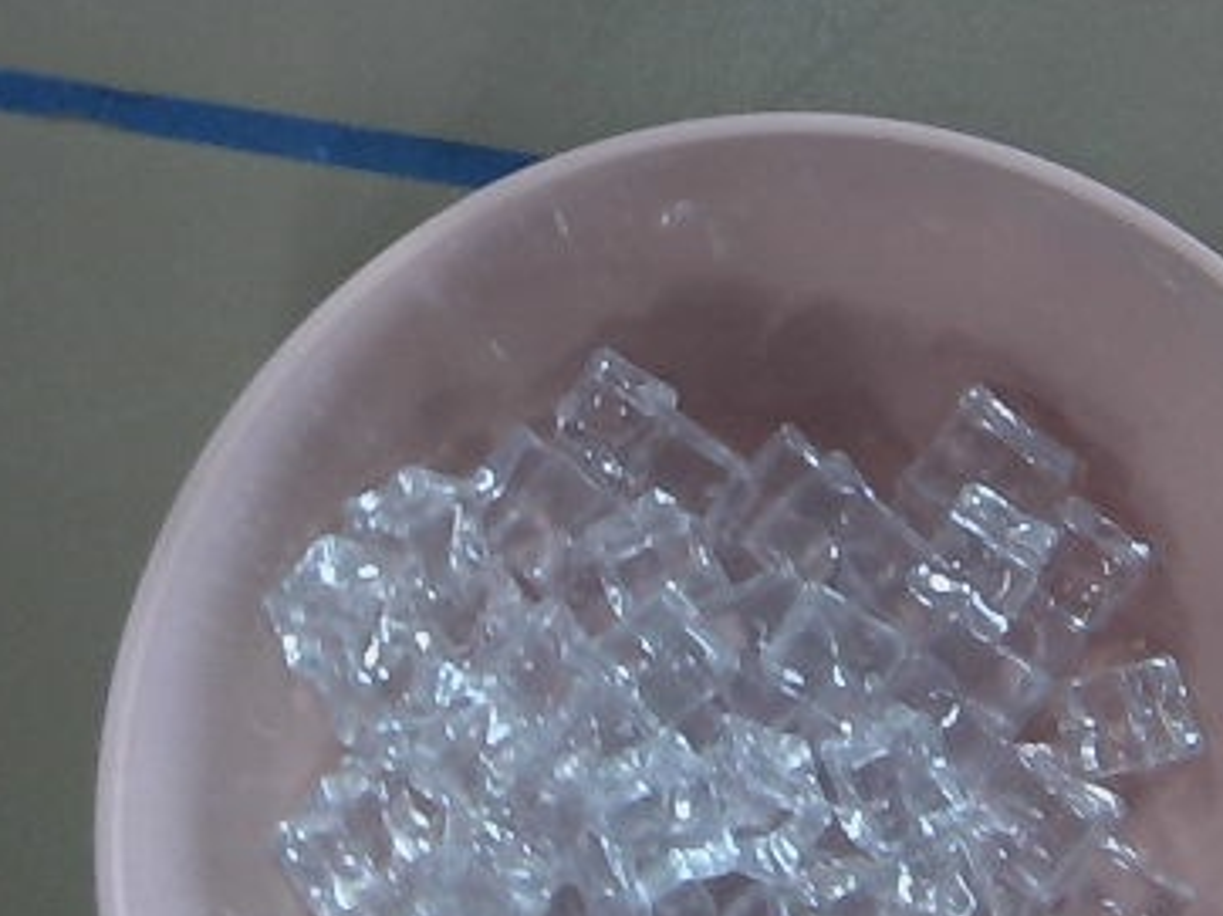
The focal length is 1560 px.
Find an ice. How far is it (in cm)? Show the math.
Location: (1126, 718)
Opposite edges: (1058, 737), (1192, 703)
Span in pixels = √((1192 - 1058)² + (737 - 703)²) = 138 px
Real span ≈ 2.6 cm
Distance from the camera = focal length × real span / span in pixels = 1560 × 2.6 / 138 = 29.4 cm
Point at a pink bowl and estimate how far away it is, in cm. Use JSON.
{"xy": [826, 272], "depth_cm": 28.0}
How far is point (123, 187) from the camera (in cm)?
34.5
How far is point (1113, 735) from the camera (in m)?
0.285
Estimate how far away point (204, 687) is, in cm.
24.9
